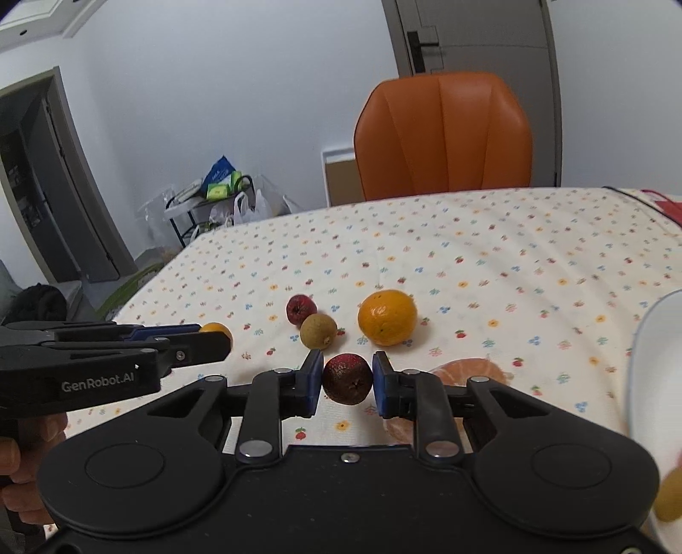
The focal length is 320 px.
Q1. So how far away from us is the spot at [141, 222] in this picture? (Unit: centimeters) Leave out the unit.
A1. 224

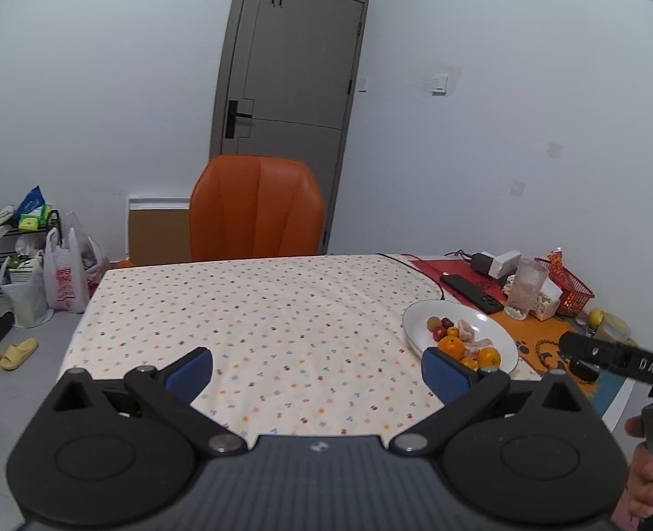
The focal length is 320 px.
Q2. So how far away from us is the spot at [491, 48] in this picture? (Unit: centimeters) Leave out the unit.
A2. 94

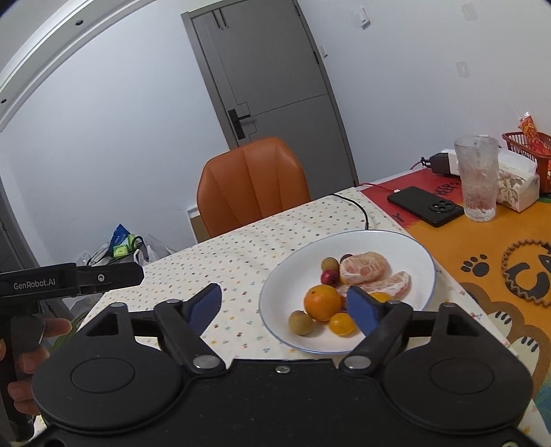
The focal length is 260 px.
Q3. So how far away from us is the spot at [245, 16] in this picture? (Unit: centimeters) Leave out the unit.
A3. 148

